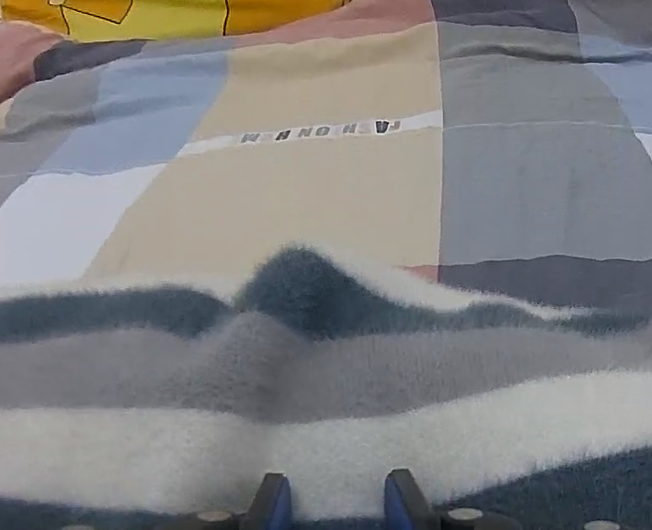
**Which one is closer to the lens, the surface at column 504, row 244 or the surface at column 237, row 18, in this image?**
The surface at column 504, row 244.

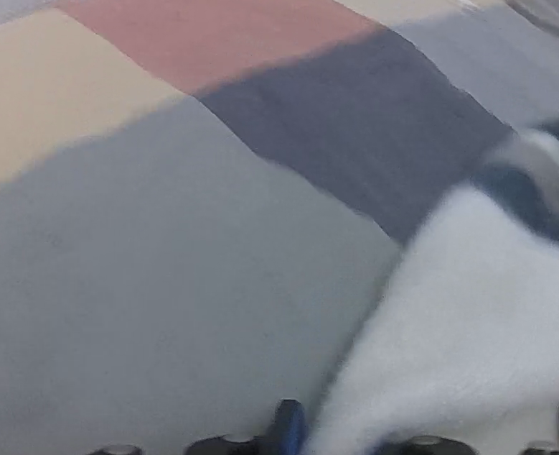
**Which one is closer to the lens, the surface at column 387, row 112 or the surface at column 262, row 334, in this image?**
The surface at column 262, row 334.

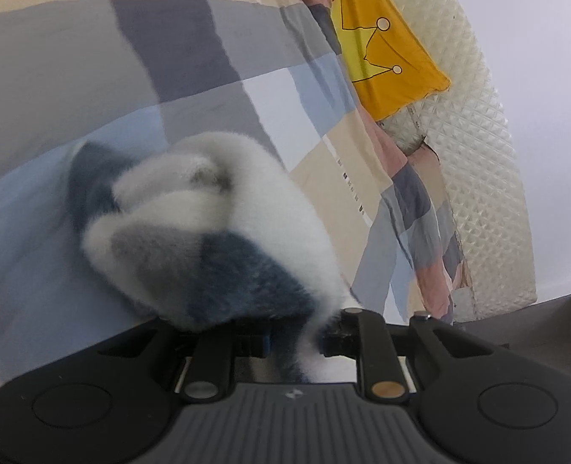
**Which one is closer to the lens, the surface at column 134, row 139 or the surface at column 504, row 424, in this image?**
The surface at column 504, row 424.

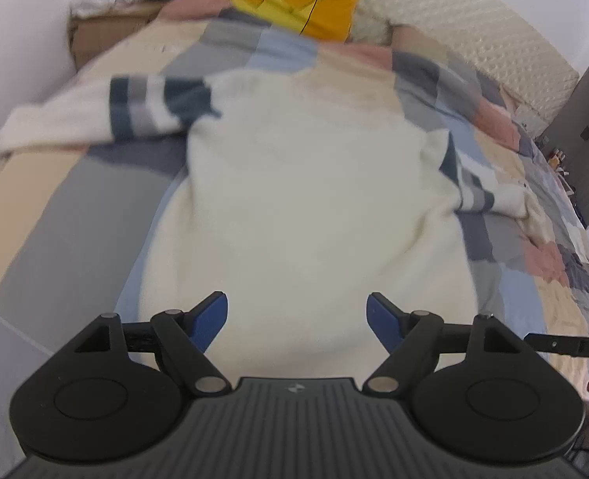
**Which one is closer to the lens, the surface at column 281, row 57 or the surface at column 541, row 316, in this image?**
The surface at column 541, row 316.

